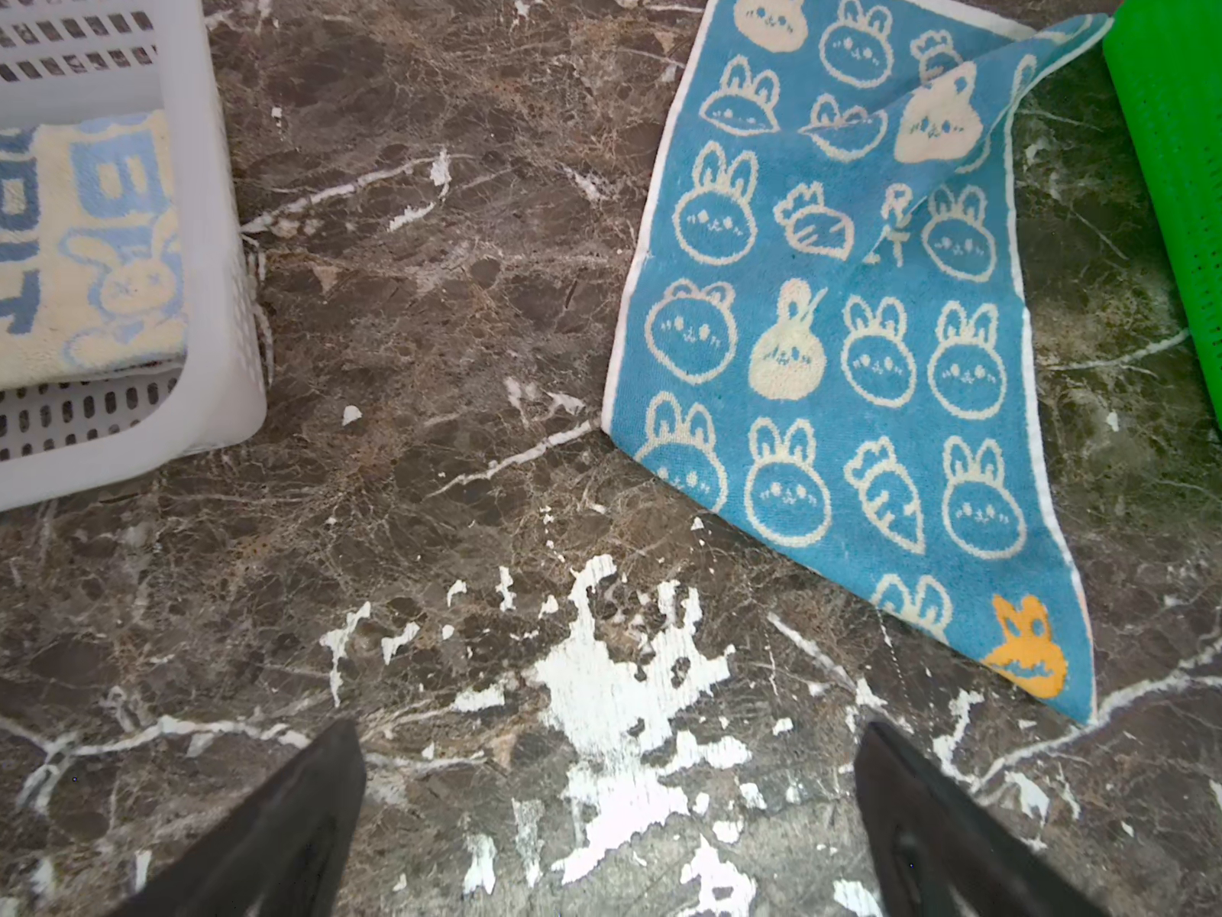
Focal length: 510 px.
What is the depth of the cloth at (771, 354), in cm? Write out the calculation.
Actual span ≈ 25.5 cm
Opposite edges: (613, 351), (1031, 360)
Span in the image = sqrt((1031 - 613)^2 + (360 - 351)^2) = 418 px
Distance from the camera = focal length * actual span / span in the image = 510 * 25.5 / 418 = 31.1 cm
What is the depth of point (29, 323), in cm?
23.1
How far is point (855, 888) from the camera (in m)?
0.253
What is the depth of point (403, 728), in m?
0.245
